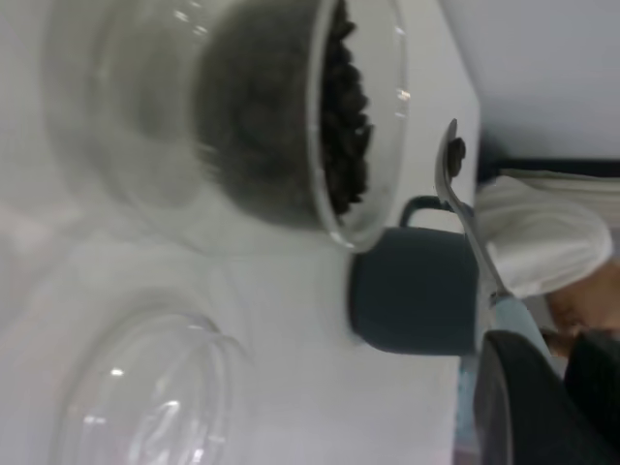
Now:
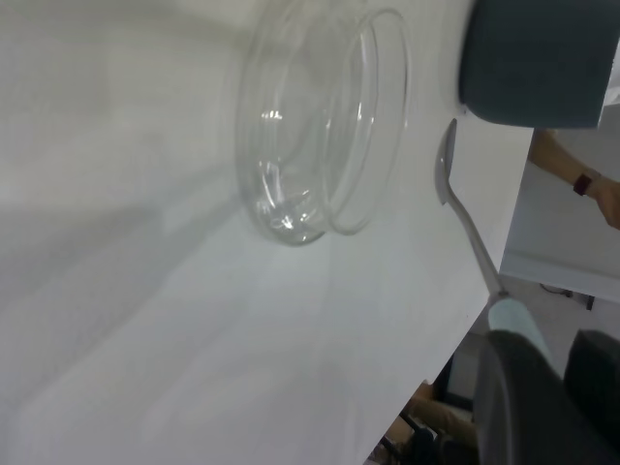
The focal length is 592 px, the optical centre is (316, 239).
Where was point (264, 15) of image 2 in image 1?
[92, 353]
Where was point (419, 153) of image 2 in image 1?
[312, 396]
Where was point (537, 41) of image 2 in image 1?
[410, 284]
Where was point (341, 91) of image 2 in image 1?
[197, 381]
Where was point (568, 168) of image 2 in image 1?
hidden
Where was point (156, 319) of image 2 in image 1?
out of view
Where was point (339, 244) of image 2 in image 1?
out of view
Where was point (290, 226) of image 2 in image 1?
out of view
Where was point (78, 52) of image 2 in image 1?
out of view
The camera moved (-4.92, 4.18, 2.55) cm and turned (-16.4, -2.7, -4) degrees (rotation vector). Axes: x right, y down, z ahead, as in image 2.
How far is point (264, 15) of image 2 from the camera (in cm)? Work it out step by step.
Same point in image 1: (92, 353)
Lens distortion: small
Without the rotation = (92, 353) rotated by (16.4, 2.7, 4) degrees = (124, 167)
Parallax in y = 167 - 15 = 152 px
Pixels from centre = 167 - 239 = -72 px
Depth = (focal length * move down - pixels from centre * move ahead) / parallax = (592 * 4.18 - (-72) * 2.55) / 152 = (2474.56 - (-183.6)) / 152 = 2658.16 / 152 = 17.5 cm
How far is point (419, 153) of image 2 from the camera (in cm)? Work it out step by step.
Same point in image 1: (312, 396)
Lens distortion: small
Without the rotation = (312, 396) rotated by (16.4, 2.7, 4) degrees = (335, 223)
Parallax in x = 335 - 419 = -84 px
Pixels from centre = 335 - 316 = 19 px
Depth = (focal length * move right - pixels from centre * move ahead) / parallax = (592 * (-4.92) - 19 * 2.55) / (-84) = (-2912.64 - 48.45) / (-84) = -2961.09 / (-84) = 35.3 cm
